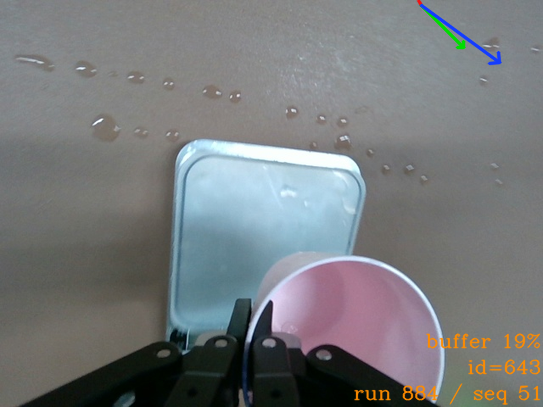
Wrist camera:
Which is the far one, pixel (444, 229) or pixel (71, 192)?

Pixel (444, 229)

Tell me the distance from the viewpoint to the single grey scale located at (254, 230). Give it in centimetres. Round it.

24 cm

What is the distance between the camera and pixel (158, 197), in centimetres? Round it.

26 cm

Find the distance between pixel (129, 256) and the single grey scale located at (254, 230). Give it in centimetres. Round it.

11 cm

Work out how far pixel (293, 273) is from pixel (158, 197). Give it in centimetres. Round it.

16 cm

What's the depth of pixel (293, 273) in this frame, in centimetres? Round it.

14 cm

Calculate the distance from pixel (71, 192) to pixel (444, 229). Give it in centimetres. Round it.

33 cm

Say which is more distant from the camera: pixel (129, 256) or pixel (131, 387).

Pixel (129, 256)

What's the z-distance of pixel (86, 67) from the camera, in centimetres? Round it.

22 cm

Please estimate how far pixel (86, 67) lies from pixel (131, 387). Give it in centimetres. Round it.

22 cm

